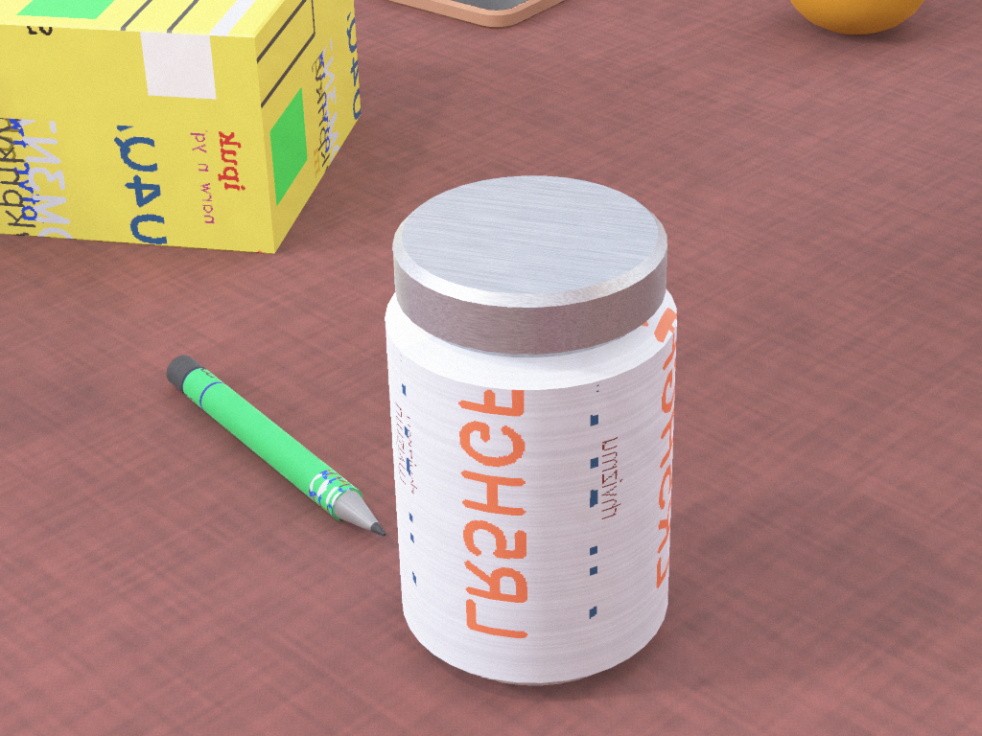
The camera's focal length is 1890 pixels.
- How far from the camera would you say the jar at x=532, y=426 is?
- 39 centimeters
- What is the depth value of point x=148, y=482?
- 51 centimeters
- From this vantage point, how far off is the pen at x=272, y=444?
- 51 centimeters
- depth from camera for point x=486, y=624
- 42 centimeters
